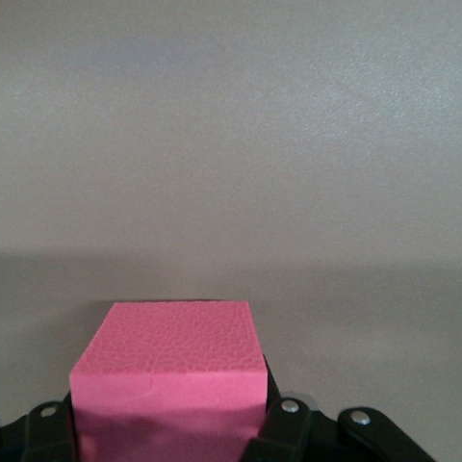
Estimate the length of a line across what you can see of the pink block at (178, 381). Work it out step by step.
Real span ≈ 5.9 cm
Endpoints: (70, 381), (266, 381)
Span in the image = 266 - 70 = 196 px
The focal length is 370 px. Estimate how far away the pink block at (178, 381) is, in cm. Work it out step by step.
Distance = focal length · real span / span in the image = 370 · 5.9 / 196 = 11.1 cm
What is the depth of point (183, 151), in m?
0.178
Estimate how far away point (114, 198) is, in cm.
18.1
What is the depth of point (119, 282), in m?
0.187
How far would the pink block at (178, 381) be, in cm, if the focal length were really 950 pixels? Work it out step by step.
Distance = focal length · real span / span in the image = 950 · 5.9 / 196 = 28.6 cm
